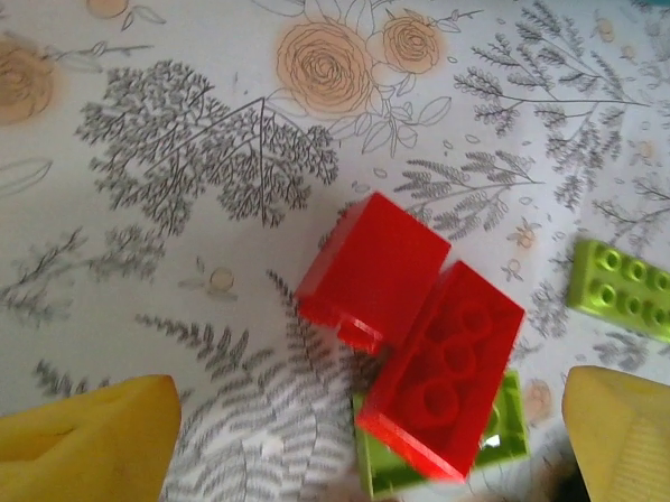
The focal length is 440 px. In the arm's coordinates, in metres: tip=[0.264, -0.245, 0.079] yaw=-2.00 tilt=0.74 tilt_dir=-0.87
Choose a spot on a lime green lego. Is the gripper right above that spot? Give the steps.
Lime green lego: pixel (504, 440)
Going straight down, the gripper lands at: (303, 367)
Offset right in the picture ≈ 0.074 m
Offset up in the picture ≈ -0.029 m
Picture right, in the arm's axes = (cos(yaw), sin(yaw)) = (cos(-2.00), sin(-2.00)) = (-0.416, -0.909)
Picture up, in the arm's axes = (-sin(yaw), cos(yaw)) = (0.909, -0.416)
Move = offset right * picture right + offset up * picture up = 0.074 * (-0.416, -0.909) + (-0.029) * (0.909, -0.416) = (-0.057, -0.055) m
Goal = tip + move = (0.264, -0.245) + (-0.057, -0.055) = (0.207, -0.300) m
Length of the move = sqrt((-0.057)^2 + (-0.055)^2) = 0.079 m
Lined up (within 0.02 m)? 0.079 >= 0.02, so no
